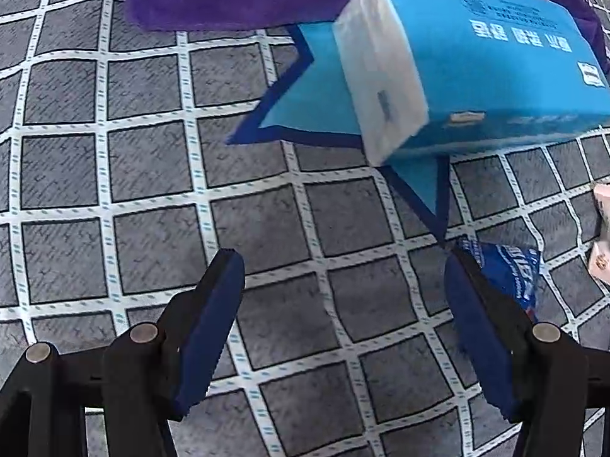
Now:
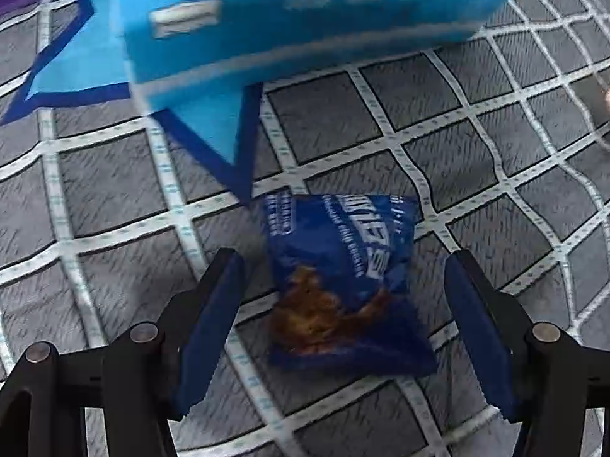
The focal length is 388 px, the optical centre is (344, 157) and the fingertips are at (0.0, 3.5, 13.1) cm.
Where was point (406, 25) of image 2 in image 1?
[546, 133]
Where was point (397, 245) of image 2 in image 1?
[533, 280]
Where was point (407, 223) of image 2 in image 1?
[537, 267]
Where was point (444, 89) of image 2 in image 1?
[552, 177]
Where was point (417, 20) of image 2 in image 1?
[553, 131]
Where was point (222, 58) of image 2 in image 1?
[449, 141]
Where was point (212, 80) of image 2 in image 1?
[431, 152]
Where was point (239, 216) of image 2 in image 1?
[436, 251]
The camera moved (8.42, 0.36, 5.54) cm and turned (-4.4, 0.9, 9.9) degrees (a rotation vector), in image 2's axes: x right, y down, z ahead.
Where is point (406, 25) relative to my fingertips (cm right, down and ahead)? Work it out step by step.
Match in image 1: (546, 133)
Lens distortion: too large to triangulate
Depth by eye ≈ 14.6 cm
Right of the camera ≈ 2.5 cm
Down from the camera ≈ -5.2 cm
From the fingertips = (right, down, depth) - fingertips = (2.5, -5.2, 14.6) - (0.0, 3.5, 13.1) = (2.5, -8.7, 1.5) cm
Between the fingers? no
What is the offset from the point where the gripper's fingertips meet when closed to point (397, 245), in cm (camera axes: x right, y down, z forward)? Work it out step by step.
Match in image 1: (533, 280)
Lens distortion: too large to triangulate
Depth by eye ≈ 12.1 cm
Right of the camera = (x - centre x) * depth / focal length = (397 - 344) * 12.1 / 388 = 1.7 cm
Down from the camera = (y - centre y) * depth / focal length = (245 - 157) * 12.1 / 388 = 2.7 cm
From the fingertips = (right, down, depth) - fingertips = (1.7, 2.7, 12.1) - (0.0, 3.5, 13.1) = (1.7, -0.8, -1.0) cm
Between the fingers? yes
